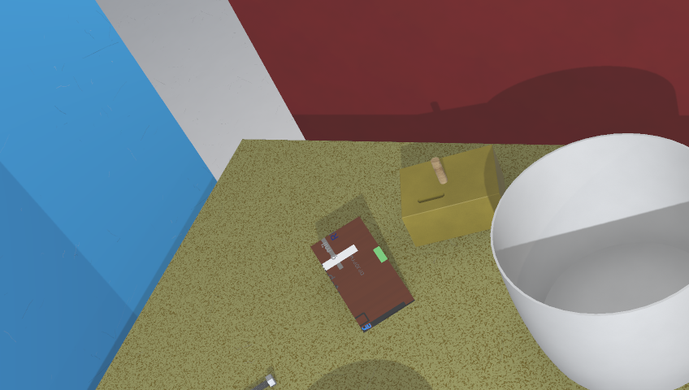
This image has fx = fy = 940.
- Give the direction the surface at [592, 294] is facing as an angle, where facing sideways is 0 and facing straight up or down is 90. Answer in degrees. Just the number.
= 90
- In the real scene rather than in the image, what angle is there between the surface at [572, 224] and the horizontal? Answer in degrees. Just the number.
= 83
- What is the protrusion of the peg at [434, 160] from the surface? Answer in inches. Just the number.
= 1.0
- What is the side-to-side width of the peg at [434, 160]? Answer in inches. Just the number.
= 0.3
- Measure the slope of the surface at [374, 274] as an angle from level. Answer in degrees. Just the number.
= 23
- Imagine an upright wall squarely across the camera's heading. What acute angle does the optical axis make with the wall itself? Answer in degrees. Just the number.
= 48
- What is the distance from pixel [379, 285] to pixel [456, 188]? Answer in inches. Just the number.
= 4.2
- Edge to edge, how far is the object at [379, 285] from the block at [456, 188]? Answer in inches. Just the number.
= 1.1
